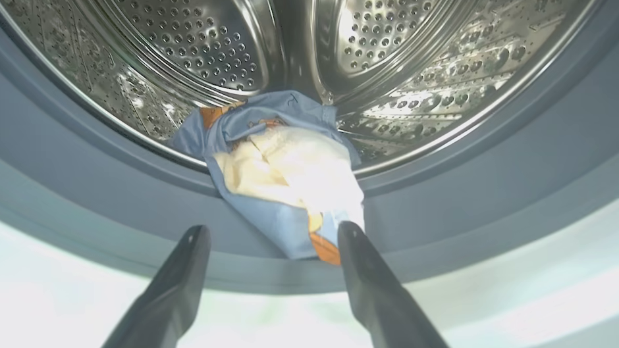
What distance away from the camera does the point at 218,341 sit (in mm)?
158

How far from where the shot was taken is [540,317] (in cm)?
17.6

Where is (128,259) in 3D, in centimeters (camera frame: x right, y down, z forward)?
(-7.4, 3.5, 12.7)

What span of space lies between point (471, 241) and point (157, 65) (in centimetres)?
42.7

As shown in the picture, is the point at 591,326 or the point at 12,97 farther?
the point at 591,326

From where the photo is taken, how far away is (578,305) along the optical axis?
0.171 m

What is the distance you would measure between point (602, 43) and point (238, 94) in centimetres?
39.5

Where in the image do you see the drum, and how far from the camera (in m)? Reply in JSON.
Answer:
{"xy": [231, 31], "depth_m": 0.420}

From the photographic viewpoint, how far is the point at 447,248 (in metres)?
0.147

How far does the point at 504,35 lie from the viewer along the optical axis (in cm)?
34.2

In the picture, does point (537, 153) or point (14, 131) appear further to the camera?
point (537, 153)

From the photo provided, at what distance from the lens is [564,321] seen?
17.5 centimetres

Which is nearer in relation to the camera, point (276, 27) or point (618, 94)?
point (618, 94)

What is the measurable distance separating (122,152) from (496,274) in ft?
0.637

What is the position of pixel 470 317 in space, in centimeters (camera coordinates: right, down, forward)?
(8.4, 7.6, 17.9)

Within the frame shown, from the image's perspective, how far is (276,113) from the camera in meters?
0.270

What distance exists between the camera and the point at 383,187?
0.641ft

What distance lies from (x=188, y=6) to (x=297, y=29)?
0.142 m

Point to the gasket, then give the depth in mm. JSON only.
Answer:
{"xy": [60, 162], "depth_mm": 126}
